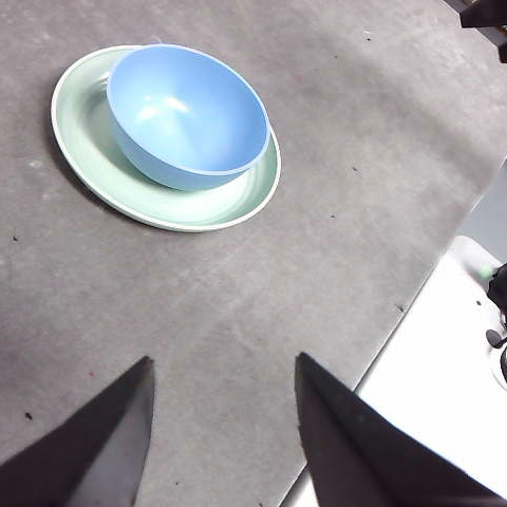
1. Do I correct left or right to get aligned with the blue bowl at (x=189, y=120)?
left
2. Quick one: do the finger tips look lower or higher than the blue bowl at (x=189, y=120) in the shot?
lower
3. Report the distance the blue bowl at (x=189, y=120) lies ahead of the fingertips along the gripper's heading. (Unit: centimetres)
35.7 cm
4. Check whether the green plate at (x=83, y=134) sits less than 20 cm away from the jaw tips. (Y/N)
N
